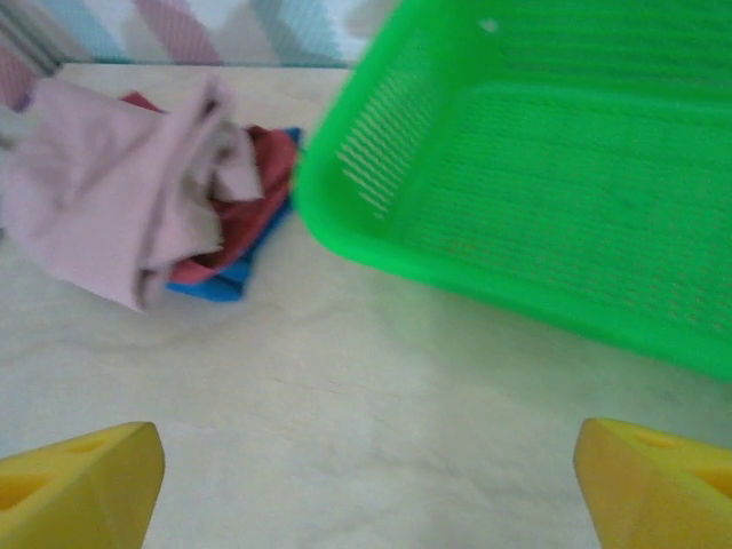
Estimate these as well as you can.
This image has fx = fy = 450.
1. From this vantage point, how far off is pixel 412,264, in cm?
22.4
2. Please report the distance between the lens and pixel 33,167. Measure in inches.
14.5
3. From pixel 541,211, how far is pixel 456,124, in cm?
11.1
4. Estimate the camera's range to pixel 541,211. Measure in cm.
32.3
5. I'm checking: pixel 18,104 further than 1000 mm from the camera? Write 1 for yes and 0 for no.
0
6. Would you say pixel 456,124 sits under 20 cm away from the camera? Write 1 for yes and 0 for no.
0
